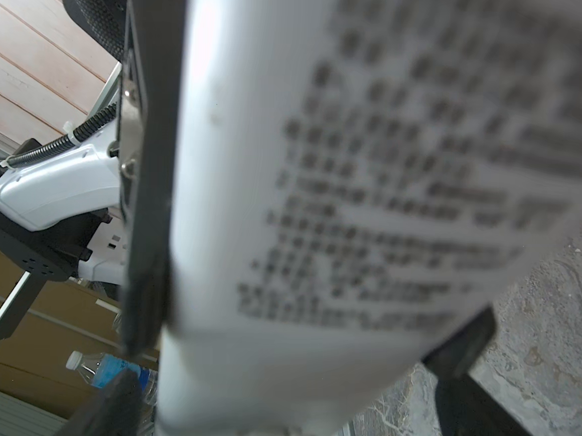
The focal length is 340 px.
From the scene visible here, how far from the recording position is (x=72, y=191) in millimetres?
285

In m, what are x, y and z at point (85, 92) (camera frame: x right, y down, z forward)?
(-0.369, -0.212, 0.583)

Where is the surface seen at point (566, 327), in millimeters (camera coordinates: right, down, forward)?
(236, 87, 300)

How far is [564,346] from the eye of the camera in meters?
0.296

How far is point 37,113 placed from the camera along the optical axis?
23.59 inches

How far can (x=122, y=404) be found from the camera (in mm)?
85

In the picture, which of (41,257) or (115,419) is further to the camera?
(41,257)

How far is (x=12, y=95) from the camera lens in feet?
1.899

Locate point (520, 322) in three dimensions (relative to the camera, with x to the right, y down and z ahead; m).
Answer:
(0.216, 0.091, 0.328)

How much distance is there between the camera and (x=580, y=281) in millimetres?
307

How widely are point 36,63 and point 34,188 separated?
0.406 m

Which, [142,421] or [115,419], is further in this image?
[142,421]

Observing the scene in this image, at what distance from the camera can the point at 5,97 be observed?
58.0 cm

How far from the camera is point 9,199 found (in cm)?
29.7

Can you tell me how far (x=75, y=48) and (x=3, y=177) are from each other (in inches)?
14.02

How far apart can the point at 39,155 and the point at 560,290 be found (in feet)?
1.536

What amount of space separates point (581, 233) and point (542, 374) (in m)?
0.128

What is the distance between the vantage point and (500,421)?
74mm

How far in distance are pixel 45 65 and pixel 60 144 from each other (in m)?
0.408

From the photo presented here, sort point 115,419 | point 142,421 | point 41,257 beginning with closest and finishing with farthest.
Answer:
1. point 115,419
2. point 41,257
3. point 142,421

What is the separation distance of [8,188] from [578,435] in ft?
1.630

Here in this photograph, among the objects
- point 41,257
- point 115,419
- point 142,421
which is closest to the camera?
point 115,419
